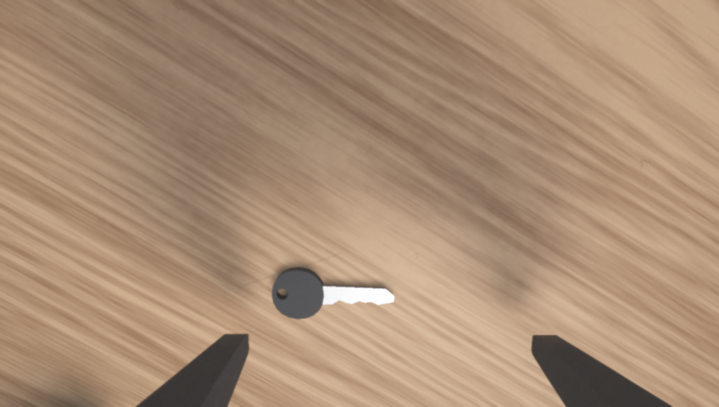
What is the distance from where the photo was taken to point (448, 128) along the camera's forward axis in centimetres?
13.3

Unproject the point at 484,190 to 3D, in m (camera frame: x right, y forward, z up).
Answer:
(0.042, 0.138, 0.004)

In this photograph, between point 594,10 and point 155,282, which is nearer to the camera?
point 594,10

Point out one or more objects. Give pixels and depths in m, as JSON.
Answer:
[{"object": "key", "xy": [319, 293], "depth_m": 0.143}]

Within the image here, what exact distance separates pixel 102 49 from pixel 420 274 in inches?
4.99

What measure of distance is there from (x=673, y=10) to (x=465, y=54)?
6.3cm

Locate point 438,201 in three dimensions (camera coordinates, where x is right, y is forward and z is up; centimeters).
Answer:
(2.7, 13.9, 0.1)

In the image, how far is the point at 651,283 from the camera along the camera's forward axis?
0.473 ft

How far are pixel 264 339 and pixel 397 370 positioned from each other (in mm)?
50

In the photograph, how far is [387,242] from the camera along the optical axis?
0.142 m

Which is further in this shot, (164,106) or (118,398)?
(118,398)

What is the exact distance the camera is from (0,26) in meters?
0.129

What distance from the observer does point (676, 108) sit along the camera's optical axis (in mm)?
131

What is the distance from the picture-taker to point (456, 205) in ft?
0.456

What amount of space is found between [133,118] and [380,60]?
8.2 centimetres

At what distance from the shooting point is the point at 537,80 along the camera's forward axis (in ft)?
0.426

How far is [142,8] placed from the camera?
0.416 ft
